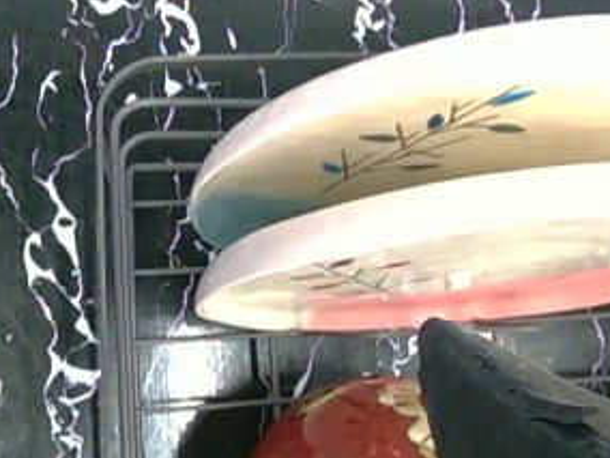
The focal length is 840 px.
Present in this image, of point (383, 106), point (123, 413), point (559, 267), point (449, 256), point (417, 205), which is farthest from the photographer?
point (123, 413)

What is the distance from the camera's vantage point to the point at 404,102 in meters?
0.24

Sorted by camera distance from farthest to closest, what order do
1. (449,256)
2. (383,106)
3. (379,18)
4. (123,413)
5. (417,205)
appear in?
(379,18)
(123,413)
(449,256)
(383,106)
(417,205)

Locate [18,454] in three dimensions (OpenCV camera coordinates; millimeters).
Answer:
(-125, 99, 352)

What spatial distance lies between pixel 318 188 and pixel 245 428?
0.14 meters

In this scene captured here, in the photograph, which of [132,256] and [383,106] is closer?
[383,106]

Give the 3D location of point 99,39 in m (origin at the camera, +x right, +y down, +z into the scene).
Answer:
(-0.097, -0.090, 0.387)

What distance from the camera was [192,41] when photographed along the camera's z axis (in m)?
0.40

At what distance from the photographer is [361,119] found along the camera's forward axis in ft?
0.81

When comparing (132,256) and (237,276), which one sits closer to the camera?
(237,276)

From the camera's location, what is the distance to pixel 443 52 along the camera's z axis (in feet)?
0.74

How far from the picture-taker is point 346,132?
0.26 metres

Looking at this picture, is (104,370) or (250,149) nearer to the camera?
(250,149)

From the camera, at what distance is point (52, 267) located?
36.7cm

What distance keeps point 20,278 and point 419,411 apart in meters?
0.18

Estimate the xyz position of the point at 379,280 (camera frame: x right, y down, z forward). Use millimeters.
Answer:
(26, 19, 312)

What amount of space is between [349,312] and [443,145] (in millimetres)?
126

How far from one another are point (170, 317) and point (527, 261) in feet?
0.53

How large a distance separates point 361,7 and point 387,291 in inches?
6.54

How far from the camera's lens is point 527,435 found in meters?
0.11

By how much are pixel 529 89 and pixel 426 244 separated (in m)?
0.06

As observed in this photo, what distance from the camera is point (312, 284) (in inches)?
11.33

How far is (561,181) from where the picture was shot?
0.21m
